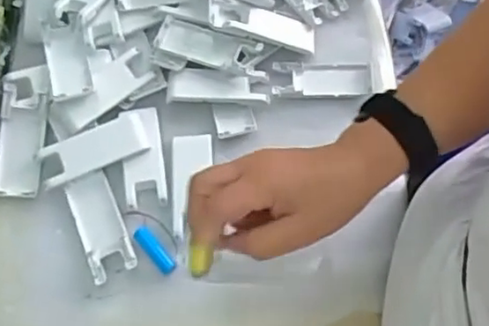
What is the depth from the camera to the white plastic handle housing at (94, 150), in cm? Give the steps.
Opposite edges: (45, 181), (147, 137)
Actual size parallel to the image plane: about 10.8 cm
Apparent size = sqrt((147 - 45)^2 + (181 - 137)^2) = 111 px
Focal length: about 630 px
Depth = focal length * actual size / apparent size = 630 * 10.8 / 111 = 61.3 cm
